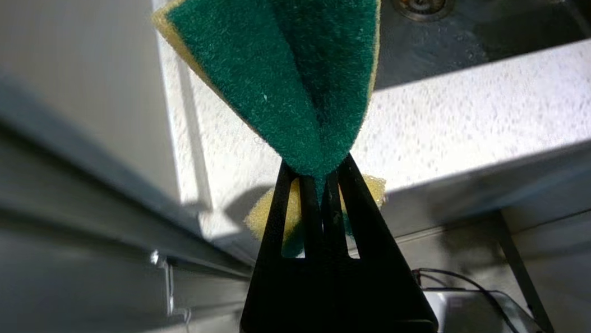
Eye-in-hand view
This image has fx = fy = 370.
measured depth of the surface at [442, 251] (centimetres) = 105.2
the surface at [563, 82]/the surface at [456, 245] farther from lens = surface at [456, 245]
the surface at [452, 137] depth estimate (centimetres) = 34.7
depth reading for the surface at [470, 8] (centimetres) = 67.0
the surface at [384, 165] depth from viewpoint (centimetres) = 33.8
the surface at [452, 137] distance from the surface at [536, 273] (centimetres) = 84.1
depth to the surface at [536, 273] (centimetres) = 96.2
